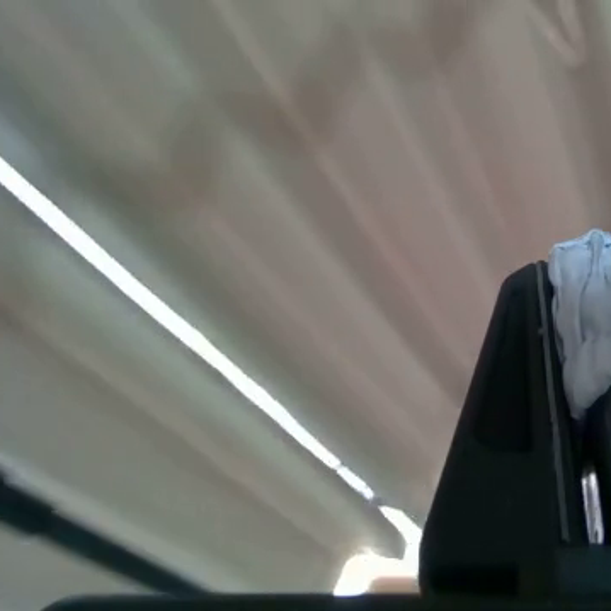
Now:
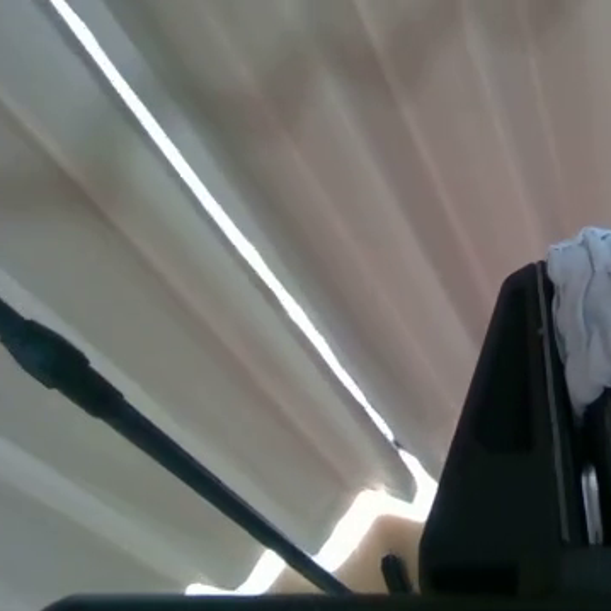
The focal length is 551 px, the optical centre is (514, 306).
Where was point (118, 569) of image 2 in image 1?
out of view
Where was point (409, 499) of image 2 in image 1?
[399, 555]
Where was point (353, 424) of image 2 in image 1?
[327, 490]
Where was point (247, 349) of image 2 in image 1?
[200, 433]
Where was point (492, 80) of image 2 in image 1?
[405, 117]
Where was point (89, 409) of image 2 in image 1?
[21, 527]
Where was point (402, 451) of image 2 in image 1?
[384, 508]
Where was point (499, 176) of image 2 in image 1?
[430, 209]
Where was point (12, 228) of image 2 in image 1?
out of view
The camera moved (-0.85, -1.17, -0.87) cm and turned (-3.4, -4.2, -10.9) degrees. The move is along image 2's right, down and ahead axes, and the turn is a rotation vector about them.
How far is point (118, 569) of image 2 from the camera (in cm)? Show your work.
Same point in image 1: out of view, so can't triangulate
Depth by eye ≈ 92.8 cm
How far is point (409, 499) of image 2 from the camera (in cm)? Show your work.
Same point in image 1: (399, 555)
Lens distortion: small
Without the rotation = (399, 555) rotated by (3.4, 4.2, 10.9) degrees = (402, 492)
Shift in x = 402 − 409 = -7 px, too small to triangulate
Depth by eye ≈ 111.6 cm
